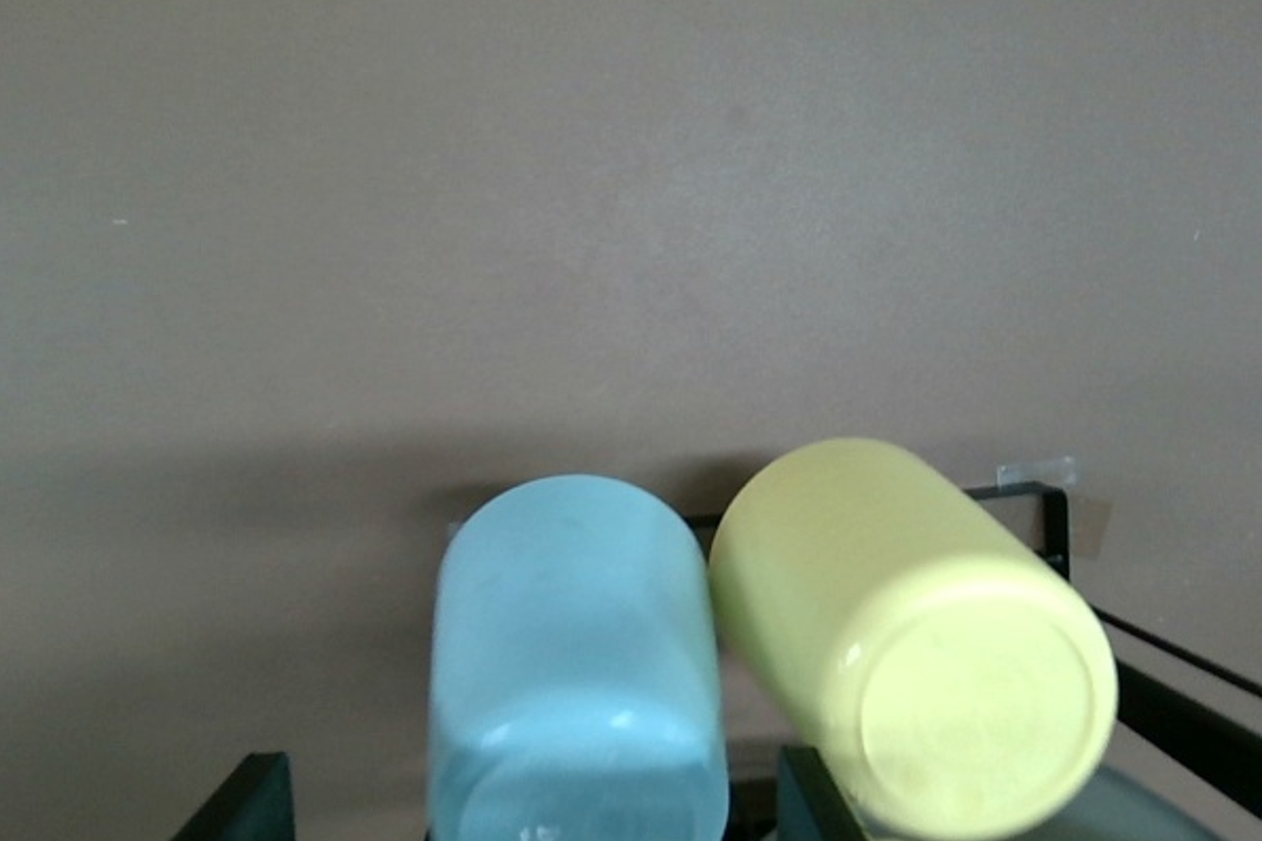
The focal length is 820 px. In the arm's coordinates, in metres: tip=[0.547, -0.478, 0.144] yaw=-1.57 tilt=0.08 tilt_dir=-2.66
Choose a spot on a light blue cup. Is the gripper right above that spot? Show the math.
Light blue cup: at (579, 729)
Where the gripper would land: (539, 764)
Error right in the picture ~ 0.008 m
Error up in the picture ~ 0.010 m
Picture right, in the arm's axes = (cos(yaw), sin(yaw)) = (cos(-1.57), sin(-1.57)) = (0.001, -1.000)
Picture up, in the arm's axes = (-sin(yaw), cos(yaw)) = (1.000, 0.001)
Move = error right * picture right + error up * picture up = 0.008 * (0.001, -1.000) + 0.010 * (1.000, 0.001) = (0.010, -0.008) m
Target = tip + move = (0.547, -0.478) + (0.010, -0.008) = (0.557, -0.486) m
Length of the move = sqrt(0.010**2 + (-0.008)**2) = 0.013 m
Lined up (within 0.02 m)? 0.013 < 0.02, so yes
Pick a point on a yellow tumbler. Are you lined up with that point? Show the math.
Yellow tumbler: at (922, 645)
Where the gripper would land: (539, 764)
Error right in the picture ~ 0.073 m
Error up in the picture ~ 0.026 m
Picture right, in the arm's axes = (cos(yaw), sin(yaw)) = (cos(-1.57), sin(-1.57)) = (0.001, -1.000)
Picture up, in the arm's axes = (-sin(yaw), cos(yaw)) = (1.000, 0.001)
Move = error right * picture right + error up * picture up = 0.073 * (0.001, -1.000) + 0.026 * (1.000, 0.001) = (0.026, -0.073) m
Target = tip + move = (0.547, -0.478) + (0.026, -0.073) = (0.573, -0.551) m
Length of the move = sqrt(0.026**2 + (-0.073)**2) = 0.077 m
Lined up (within 0.02 m)? 0.077 >= 0.02, so no
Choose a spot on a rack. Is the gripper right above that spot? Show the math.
Rack: at (1042, 500)
Where the gripper would land: (539, 764)
Error right in the picture ~ 0.190 m
Error up in the picture ~ 0.016 m
Picture right, in the arm's axes = (cos(yaw), sin(yaw)) = (cos(-1.57), sin(-1.57)) = (0.001, -1.000)
Picture up, in the arm's axes = (-sin(yaw), cos(yaw)) = (1.000, 0.001)
Move = error right * picture right + error up * picture up = 0.190 * (0.001, -1.000) + 0.016 * (1.000, 0.001) = (0.016, -0.190) m
Target = tip + move = (0.547, -0.478) + (0.016, -0.190) = (0.563, -0.668) m
Length of the move = sqrt(0.016**2 + (-0.190)**2) = 0.191 m
Lined up (within 0.02 m)? 0.191 >= 0.02, so no
